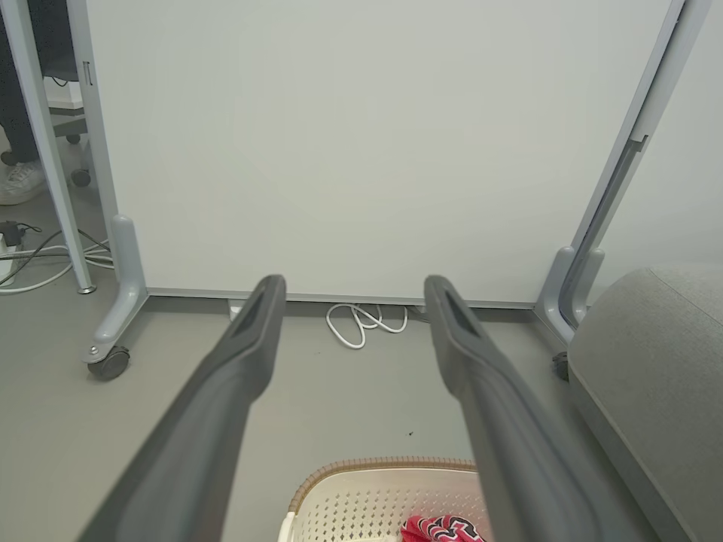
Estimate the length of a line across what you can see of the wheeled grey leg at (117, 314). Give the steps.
Real span ≈ 27.6 cm
Edge pixels: (104, 379), (135, 231)
Span in the image = √((135 - 104)² + (379 - 231)²) = 151 px
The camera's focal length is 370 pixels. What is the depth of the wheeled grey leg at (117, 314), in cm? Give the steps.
Depth = focal length · real span / span in the image = 370 · 27.6 / 151 = 67.6 cm
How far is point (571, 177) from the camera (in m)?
0.744
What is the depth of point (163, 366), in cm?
68.9
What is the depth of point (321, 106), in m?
0.628
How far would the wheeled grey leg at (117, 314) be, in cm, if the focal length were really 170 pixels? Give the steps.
Depth = focal length · real span / span in the image = 170 · 27.6 / 151 = 31.1 cm
